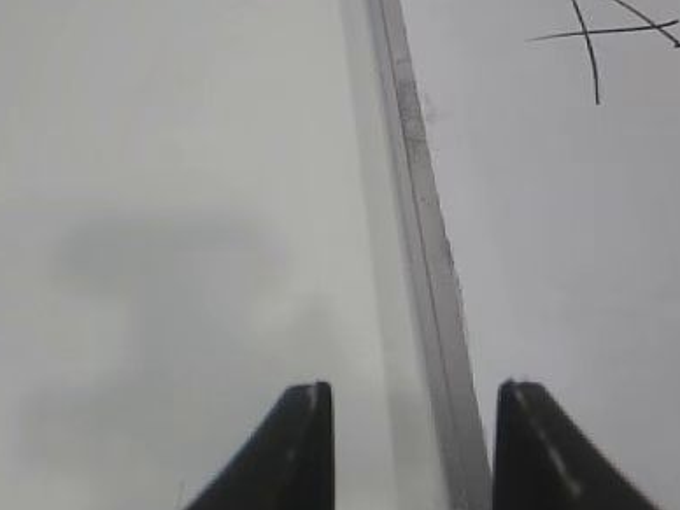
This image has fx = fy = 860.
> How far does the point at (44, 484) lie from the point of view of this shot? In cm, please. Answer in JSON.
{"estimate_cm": 36.7}
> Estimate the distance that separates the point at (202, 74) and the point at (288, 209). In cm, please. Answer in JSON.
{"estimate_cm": 11.7}
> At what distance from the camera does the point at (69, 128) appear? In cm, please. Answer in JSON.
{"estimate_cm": 48.9}
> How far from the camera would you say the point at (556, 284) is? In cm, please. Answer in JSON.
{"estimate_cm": 39.9}
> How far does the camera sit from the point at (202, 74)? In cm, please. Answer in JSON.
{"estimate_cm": 50.6}
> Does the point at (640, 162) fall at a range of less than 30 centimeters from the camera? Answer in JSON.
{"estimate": false}
